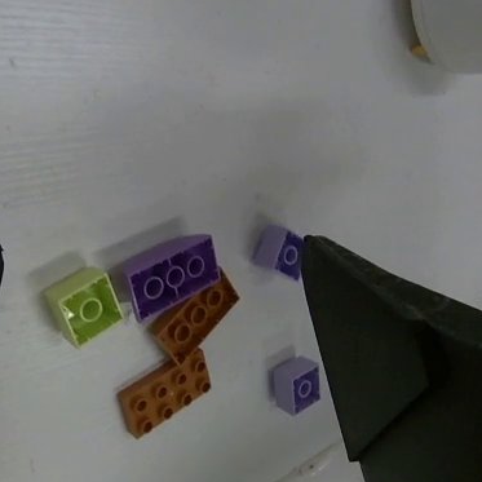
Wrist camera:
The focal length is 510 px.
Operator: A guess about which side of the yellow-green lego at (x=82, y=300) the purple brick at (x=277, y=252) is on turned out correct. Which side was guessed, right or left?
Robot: right
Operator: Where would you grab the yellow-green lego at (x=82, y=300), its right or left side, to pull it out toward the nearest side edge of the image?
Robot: left
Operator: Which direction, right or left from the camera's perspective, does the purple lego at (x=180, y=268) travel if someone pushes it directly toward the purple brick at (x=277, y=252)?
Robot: right
